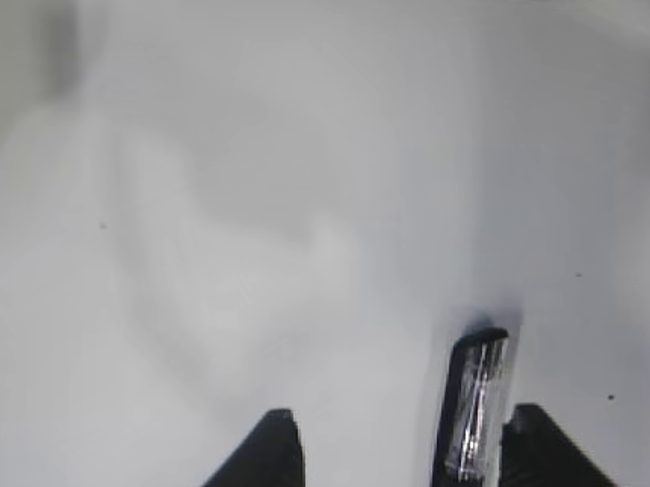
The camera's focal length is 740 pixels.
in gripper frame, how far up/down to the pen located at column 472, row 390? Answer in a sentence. In the gripper's frame, the vertical correction needed to align with the pen located at column 472, row 390 is 1.0 inches down.
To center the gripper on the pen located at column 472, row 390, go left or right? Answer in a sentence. Relative to the gripper, the pen is on the right.
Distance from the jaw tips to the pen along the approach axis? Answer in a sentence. Ignoring sideways offset, the pen is ahead of the fingertips along the gripper's axis by 1.9 inches.
